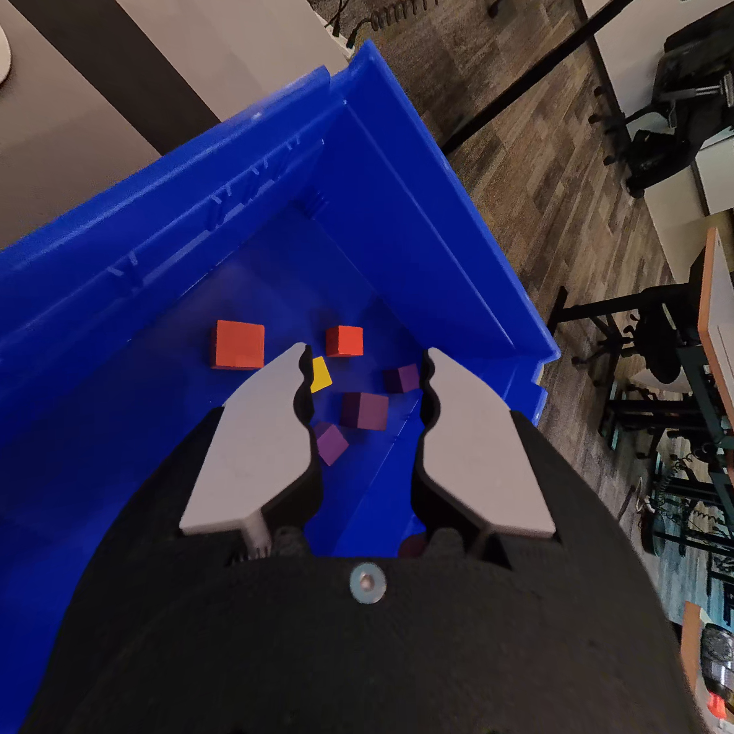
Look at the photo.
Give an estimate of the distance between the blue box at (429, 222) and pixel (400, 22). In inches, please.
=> Around 79.3in.
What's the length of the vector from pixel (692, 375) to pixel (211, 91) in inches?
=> About 88.6in.
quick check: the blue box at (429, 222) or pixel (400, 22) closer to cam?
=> I'd say the blue box at (429, 222).
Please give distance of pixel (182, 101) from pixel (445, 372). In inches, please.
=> Estimated: 9.0in.
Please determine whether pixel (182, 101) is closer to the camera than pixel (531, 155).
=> Yep.
